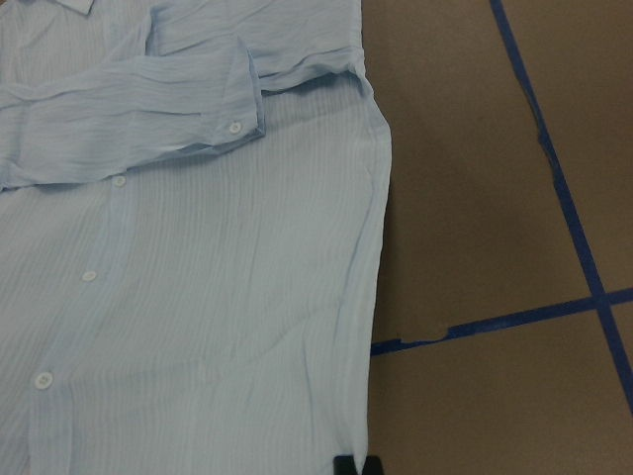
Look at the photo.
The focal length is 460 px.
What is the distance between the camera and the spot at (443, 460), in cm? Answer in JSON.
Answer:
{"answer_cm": 33.7}
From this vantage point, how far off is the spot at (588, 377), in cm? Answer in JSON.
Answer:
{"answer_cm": 33.0}
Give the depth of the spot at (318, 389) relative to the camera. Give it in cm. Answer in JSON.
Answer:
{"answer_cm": 31.7}
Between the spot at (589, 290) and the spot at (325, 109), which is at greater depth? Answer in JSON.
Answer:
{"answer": "spot at (325, 109)"}
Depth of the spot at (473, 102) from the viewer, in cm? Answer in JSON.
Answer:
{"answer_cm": 40.2}
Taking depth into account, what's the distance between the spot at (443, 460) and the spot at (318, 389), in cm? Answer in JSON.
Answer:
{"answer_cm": 11.2}
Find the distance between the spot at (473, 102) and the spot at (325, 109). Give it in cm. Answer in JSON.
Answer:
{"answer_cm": 13.0}
